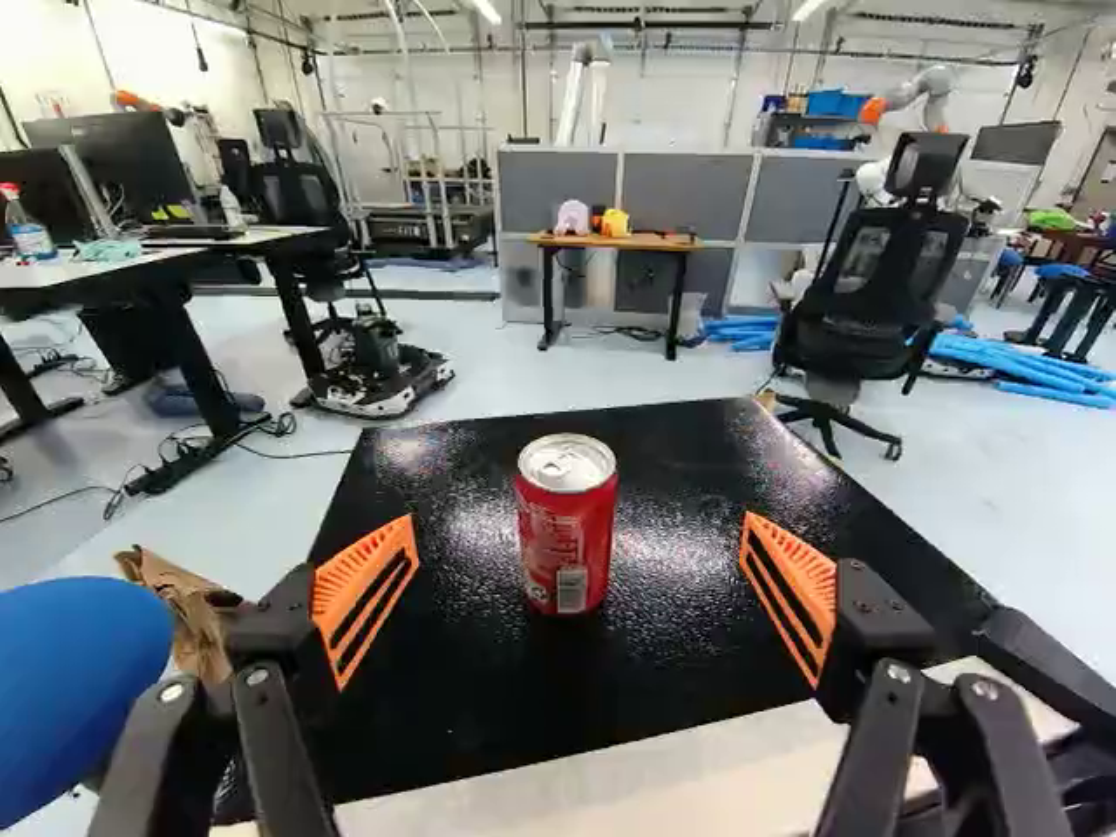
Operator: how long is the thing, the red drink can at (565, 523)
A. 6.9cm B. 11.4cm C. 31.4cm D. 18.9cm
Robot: B. 11.4cm
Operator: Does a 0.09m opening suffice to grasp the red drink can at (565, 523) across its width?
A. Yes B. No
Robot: A. Yes
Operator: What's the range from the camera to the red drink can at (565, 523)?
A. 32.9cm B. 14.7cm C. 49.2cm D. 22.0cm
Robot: D. 22.0cm
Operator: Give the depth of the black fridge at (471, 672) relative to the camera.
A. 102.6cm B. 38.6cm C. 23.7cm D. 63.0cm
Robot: C. 23.7cm
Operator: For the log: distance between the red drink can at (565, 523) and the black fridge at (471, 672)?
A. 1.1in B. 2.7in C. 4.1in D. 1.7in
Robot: C. 4.1in
